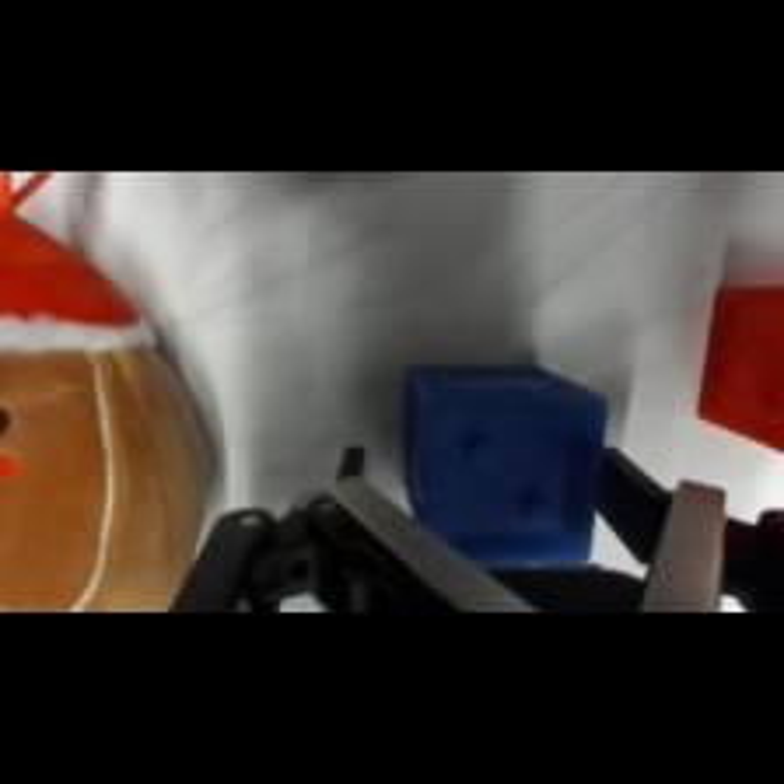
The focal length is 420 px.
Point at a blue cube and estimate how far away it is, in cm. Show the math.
Position in the image: (505, 463)
Endpoints: (407, 467), (600, 467)
Apparent size = 600 - 407 = 193 px
True size ~ 6.0 cm
Depth = focal length * true size / apparent size = 420 * 6.0 / 193 = 13.1 cm
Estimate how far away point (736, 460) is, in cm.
19.0
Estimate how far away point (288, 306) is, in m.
0.16
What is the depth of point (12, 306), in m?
0.11
